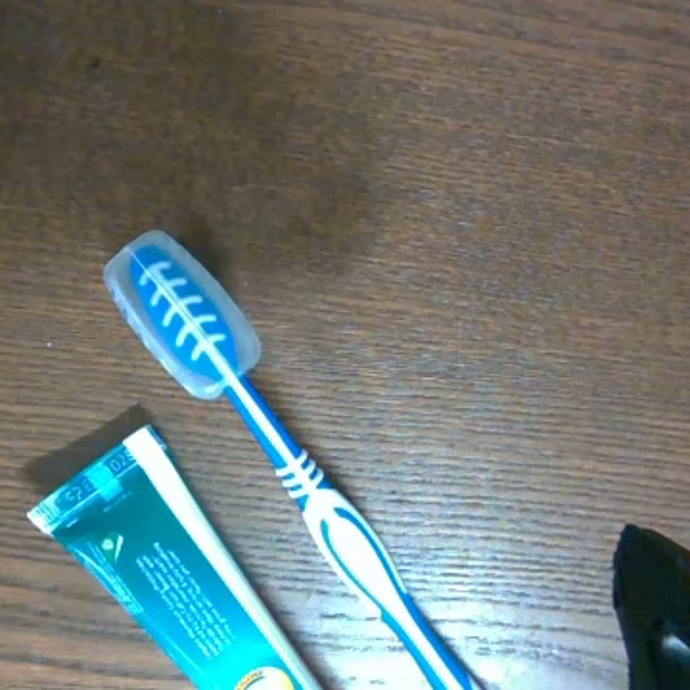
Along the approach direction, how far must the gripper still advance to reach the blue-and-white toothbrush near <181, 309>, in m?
That'd be 0.05 m.
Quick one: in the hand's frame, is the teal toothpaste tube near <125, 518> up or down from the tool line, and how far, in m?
It's 0.03 m down in the gripper's frame.
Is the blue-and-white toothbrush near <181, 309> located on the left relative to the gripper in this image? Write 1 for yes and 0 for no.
1
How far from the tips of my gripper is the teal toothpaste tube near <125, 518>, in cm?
Around 6 cm, I'd say.
